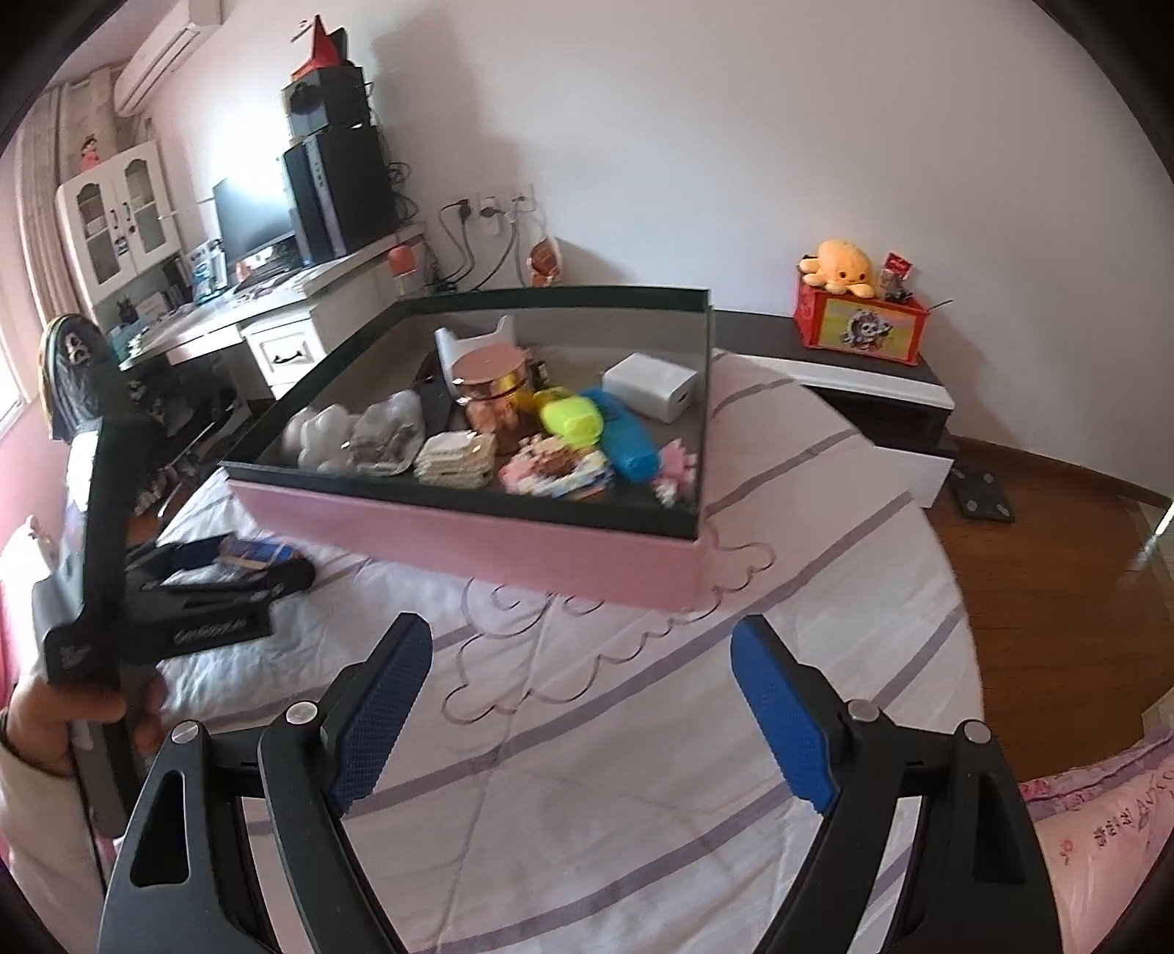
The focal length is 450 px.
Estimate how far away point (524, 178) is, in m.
1.01
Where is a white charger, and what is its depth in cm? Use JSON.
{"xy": [658, 389], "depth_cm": 26.5}
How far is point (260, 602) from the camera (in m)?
0.16
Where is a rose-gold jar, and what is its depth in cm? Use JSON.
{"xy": [491, 379], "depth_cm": 23.7}
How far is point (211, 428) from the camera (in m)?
1.37
